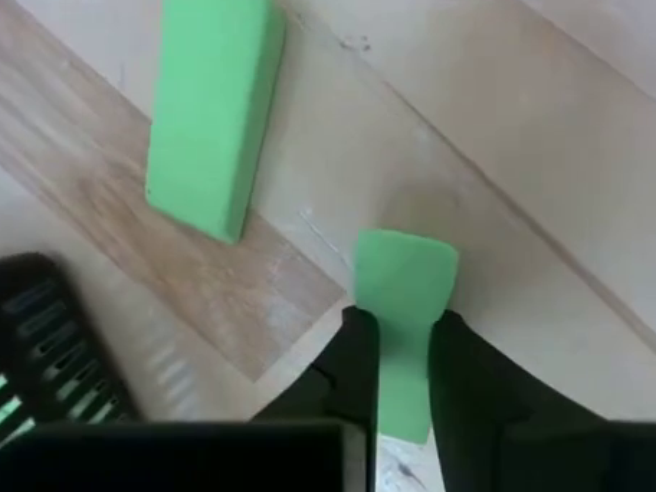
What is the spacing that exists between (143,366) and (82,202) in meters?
0.052

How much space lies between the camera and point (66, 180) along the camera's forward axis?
13.0 centimetres

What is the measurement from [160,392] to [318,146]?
0.095m

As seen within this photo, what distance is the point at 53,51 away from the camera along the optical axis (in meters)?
0.118

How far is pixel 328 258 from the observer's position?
11.6 centimetres

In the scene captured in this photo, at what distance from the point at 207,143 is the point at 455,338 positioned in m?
0.068

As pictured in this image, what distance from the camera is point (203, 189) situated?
0.363 ft

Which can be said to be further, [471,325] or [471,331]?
[471,325]

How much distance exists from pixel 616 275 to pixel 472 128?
0.150 ft

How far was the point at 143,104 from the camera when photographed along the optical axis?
0.383 feet

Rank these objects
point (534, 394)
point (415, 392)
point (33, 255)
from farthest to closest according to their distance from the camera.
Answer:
point (33, 255) > point (415, 392) > point (534, 394)

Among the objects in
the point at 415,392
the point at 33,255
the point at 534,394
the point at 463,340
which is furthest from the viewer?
the point at 33,255

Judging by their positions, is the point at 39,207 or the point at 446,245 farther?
the point at 39,207

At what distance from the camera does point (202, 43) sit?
0.098 m

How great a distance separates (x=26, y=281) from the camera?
12.7 centimetres

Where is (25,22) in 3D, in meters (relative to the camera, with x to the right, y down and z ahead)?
(-0.073, -0.054, 0.117)

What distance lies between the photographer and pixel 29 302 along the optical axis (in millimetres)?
126

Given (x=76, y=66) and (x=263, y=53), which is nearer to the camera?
(x=263, y=53)

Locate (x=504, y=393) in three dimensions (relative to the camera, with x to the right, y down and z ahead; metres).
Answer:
(0.025, 0.021, 0.064)

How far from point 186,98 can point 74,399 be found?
0.088m

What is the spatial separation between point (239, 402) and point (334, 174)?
0.076 metres

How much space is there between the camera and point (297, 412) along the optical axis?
0.062 metres

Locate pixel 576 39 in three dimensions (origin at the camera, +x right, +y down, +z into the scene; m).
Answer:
(0.048, -0.040, 0.086)
